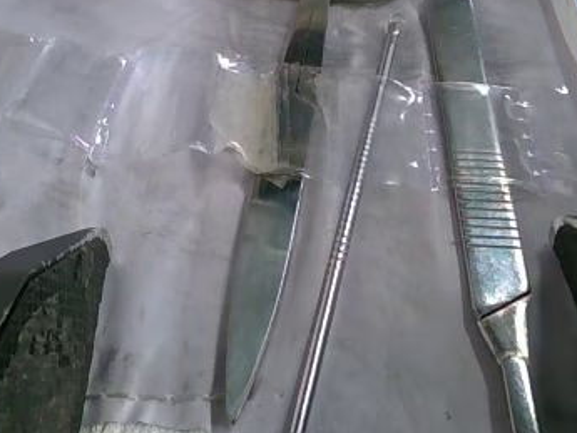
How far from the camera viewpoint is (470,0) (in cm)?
14.7

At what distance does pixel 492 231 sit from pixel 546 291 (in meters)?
0.012

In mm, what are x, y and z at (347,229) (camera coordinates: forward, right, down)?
(109, 9, 2)

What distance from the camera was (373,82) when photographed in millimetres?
129

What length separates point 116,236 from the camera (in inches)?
4.21

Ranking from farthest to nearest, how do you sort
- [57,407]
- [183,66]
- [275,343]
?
[183,66]
[275,343]
[57,407]

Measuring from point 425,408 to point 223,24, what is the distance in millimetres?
91

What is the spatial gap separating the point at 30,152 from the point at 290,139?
4.6 cm

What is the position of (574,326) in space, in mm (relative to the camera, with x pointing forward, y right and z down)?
(96, 41, 16)

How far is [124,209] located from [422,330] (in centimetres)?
5.1

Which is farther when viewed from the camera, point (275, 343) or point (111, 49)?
point (111, 49)

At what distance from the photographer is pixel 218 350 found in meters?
0.095

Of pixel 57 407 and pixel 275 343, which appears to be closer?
pixel 57 407

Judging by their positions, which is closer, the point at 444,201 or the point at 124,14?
the point at 444,201

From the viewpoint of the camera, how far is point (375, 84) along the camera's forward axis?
129 millimetres

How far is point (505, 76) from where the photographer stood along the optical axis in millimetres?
130

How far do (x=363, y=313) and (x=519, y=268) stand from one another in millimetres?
25

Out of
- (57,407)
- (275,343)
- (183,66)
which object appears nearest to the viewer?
(57,407)

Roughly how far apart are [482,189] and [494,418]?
3.9cm

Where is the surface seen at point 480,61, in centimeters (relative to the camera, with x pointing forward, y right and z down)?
(13.3, 3.9, -3.1)

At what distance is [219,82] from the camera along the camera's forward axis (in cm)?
12.8

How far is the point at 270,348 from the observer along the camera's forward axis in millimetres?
96

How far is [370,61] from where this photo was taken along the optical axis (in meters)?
0.134
